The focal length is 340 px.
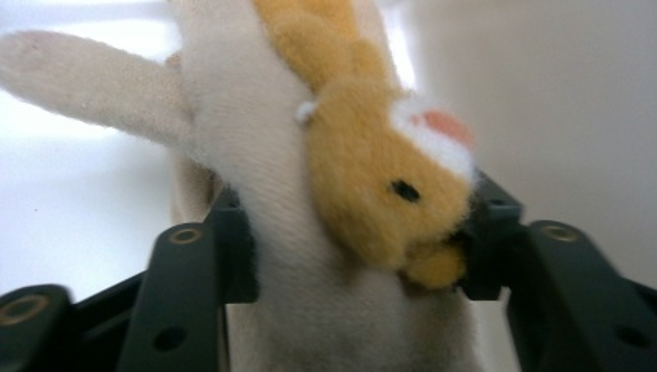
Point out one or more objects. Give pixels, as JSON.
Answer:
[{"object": "toy", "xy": [341, 186]}]

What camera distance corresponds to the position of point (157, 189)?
0.428ft

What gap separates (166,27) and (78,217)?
3.29 inches

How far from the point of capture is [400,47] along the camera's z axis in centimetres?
16.2

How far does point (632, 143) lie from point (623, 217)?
4.3 centimetres

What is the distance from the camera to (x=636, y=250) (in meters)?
0.17

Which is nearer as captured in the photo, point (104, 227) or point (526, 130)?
point (104, 227)

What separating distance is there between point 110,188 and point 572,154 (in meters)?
0.21

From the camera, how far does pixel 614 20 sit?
192 mm

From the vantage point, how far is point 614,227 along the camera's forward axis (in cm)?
17.2

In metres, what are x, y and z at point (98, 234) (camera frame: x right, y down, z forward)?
(-0.086, 0.018, 0.124)

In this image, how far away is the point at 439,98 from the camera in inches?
6.36

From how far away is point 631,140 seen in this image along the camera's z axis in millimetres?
182

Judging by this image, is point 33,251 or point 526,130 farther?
point 526,130

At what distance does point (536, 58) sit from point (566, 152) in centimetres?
5.2

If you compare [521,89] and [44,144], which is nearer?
[44,144]

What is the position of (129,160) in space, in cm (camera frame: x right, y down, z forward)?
(-7.7, -1.0, 13.0)

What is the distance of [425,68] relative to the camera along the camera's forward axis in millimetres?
163
